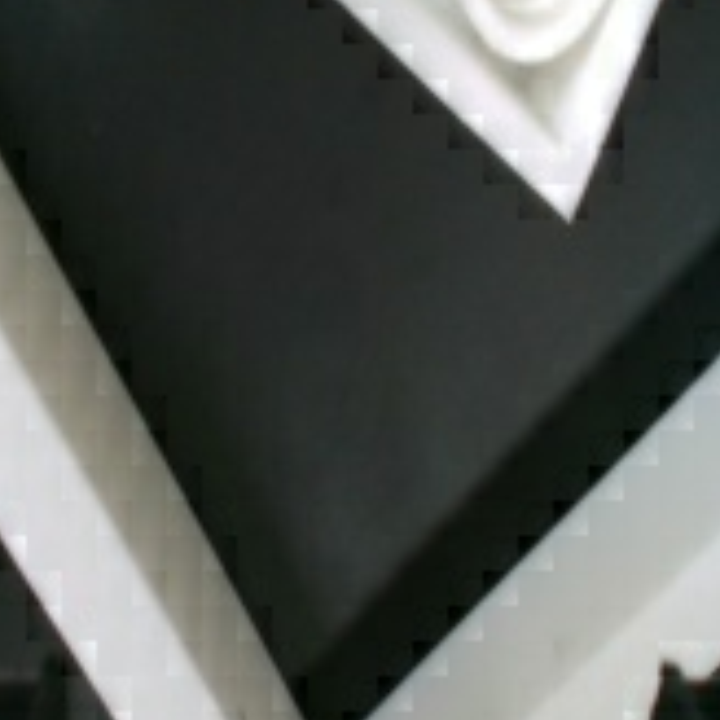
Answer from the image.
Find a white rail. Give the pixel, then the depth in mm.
x=81, y=441, 147 millimeters

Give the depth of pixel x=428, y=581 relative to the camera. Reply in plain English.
195 millimeters from the camera.

